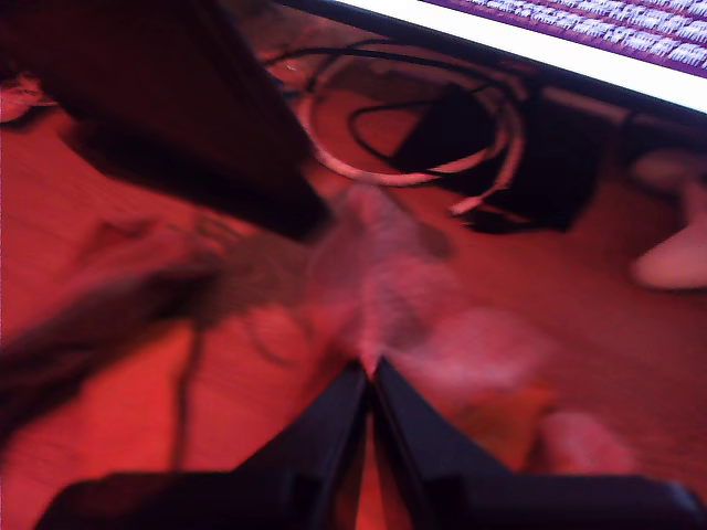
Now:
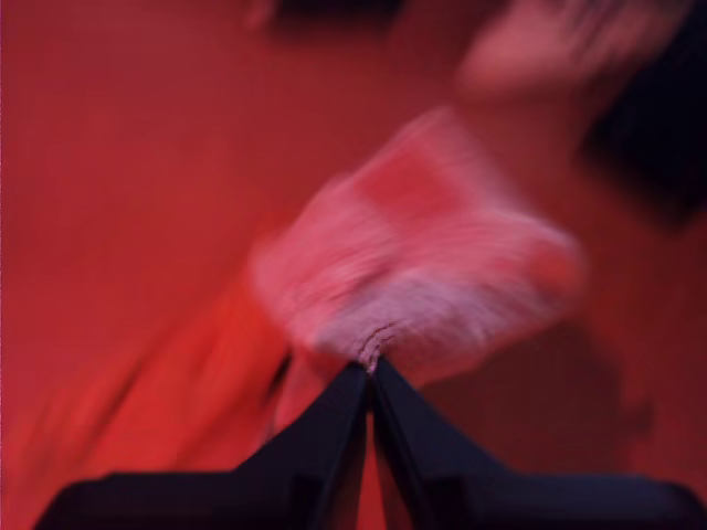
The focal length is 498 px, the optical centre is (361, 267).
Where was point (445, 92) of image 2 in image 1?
[613, 297]
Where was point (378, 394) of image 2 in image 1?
on the gripper
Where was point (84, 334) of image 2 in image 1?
hidden
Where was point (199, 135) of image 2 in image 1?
[405, 315]
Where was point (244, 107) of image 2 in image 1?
[441, 296]
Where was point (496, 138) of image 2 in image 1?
[666, 341]
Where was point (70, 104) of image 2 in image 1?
[311, 284]
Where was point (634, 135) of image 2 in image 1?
out of view
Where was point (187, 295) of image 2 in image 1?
hidden
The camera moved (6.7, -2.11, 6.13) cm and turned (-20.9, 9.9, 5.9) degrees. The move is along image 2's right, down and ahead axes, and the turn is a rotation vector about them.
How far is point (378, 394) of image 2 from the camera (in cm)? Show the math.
In image 1: it moves with the camera, so can't triangulate
Depth ≈ 11.0 cm
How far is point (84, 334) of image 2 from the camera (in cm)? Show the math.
In image 1: hidden, so can't triangulate
Depth ≈ 27.5 cm
